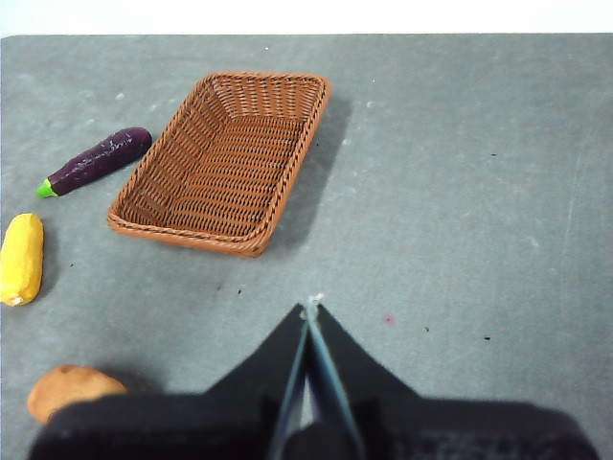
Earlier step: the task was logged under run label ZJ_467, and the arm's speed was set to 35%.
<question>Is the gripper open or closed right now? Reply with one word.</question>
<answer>Closed</answer>
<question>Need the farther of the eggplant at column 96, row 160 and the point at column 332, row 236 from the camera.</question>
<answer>eggplant at column 96, row 160</answer>
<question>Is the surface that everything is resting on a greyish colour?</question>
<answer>Yes, the surface is grey.</answer>
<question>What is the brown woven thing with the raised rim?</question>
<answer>It is an empty basket.</answer>
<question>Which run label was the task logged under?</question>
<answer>ZJ_467</answer>
